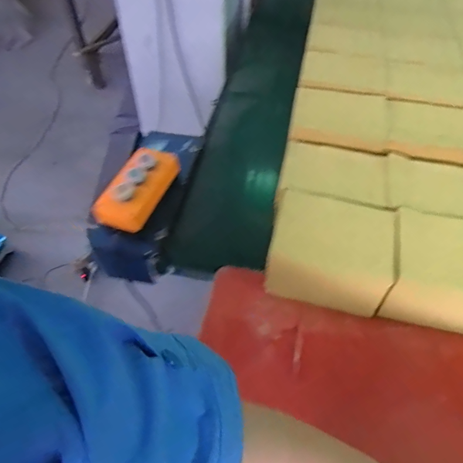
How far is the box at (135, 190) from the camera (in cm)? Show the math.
Edges: (162, 151), (111, 228)
Actual size ≈ 15.3 cm
Size in pixels = √((162 − 111)² + (228 − 151)²) = 92 px
Focal length ≈ 390 px
Distance = focal length × actual size / size in pixels = 390 × 15.3 / 92 = 64.9 cm
